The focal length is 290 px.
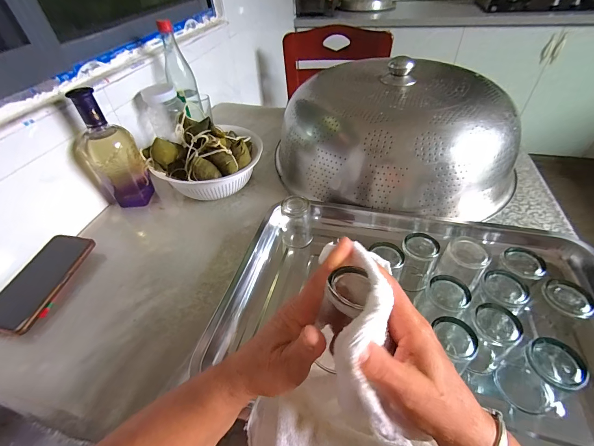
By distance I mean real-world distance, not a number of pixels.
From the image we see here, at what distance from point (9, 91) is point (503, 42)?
194.2 cm

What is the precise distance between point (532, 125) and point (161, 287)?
219.7 centimetres

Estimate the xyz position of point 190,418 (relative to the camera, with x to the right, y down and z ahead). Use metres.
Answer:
(-0.089, 0.165, 0.242)

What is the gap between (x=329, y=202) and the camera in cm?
56.4

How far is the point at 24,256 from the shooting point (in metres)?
0.468

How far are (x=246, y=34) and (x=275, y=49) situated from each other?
13.37 inches

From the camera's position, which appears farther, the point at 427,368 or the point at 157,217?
the point at 157,217

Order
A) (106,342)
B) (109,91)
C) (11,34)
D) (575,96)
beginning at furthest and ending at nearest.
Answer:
1. (575,96)
2. (109,91)
3. (11,34)
4. (106,342)

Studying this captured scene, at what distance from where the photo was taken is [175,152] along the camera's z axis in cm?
53.5

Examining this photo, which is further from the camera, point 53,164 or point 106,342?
point 53,164

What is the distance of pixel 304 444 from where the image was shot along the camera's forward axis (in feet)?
0.860

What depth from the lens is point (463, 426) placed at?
19.2 centimetres

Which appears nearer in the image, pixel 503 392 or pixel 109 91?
pixel 503 392

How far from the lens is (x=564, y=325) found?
352 millimetres

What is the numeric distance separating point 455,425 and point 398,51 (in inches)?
66.84

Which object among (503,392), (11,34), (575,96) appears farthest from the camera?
(575,96)

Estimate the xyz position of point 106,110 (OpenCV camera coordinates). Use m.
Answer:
(-0.379, -0.224, 0.572)

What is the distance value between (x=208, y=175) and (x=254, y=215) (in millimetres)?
114

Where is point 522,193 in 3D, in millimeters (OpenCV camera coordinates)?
(442, -58, 565)

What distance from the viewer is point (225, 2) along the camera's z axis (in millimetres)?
1158

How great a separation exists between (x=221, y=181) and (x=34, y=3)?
379 millimetres

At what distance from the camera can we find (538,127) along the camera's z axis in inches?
68.76

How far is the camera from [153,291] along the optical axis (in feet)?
1.445
